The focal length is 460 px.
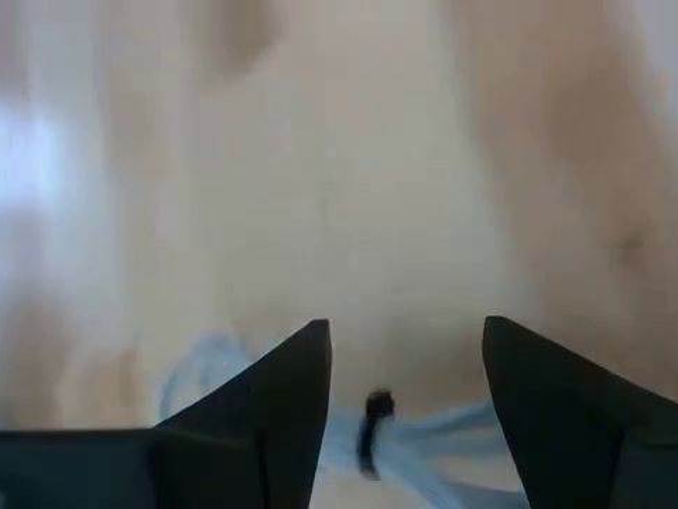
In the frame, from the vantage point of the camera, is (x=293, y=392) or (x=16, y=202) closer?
(x=293, y=392)

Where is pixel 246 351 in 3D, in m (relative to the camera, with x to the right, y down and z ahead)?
(-0.029, 0.030, 0.144)

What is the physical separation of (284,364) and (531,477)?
0.161 ft

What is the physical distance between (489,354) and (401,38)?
3.49 inches

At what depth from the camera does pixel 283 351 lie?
0.086 m

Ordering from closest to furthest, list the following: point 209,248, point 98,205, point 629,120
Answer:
point 629,120
point 209,248
point 98,205

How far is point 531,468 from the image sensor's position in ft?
0.262

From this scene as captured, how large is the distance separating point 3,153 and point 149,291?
0.125 meters

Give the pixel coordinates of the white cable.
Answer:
(390,444)

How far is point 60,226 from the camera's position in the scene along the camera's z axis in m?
0.198

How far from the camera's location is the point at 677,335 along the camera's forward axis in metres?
0.090

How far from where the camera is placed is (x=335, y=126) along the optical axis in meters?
0.135

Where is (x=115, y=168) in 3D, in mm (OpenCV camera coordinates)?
(-88, -33, 184)

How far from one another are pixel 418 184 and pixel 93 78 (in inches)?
6.09

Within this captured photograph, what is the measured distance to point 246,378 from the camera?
7.5cm

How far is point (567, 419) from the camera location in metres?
0.068

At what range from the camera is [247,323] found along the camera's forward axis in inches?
5.68

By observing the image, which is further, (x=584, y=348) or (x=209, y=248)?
(x=209, y=248)
